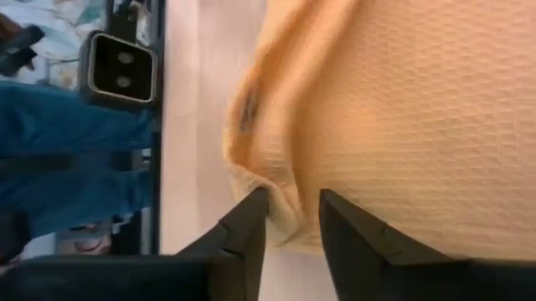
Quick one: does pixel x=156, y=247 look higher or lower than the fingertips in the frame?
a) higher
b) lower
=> b)
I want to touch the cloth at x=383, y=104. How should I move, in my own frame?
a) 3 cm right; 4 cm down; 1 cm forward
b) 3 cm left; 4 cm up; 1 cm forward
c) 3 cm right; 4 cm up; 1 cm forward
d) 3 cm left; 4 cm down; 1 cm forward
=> c)
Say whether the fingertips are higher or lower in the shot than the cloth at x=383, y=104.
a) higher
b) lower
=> b)
